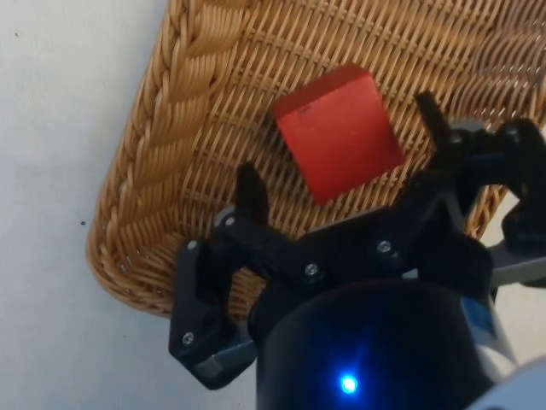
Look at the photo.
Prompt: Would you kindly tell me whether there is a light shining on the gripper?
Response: Yes, there is a light shining on the gripper.

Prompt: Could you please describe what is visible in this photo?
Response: A dark robotic gripper with a glowing blue light reaches over a brown woven basket. Inside the basket is a red block, and the basket rests on a pale surface.

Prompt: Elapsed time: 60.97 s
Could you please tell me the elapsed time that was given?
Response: The elapsed time given is 60.97 s.

Prompt: What's the camera depth reading for the basket located at <148, 162> (inches)? Digits only.
Response: 10.6

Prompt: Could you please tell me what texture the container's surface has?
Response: It has a woven, wicker-like texture.

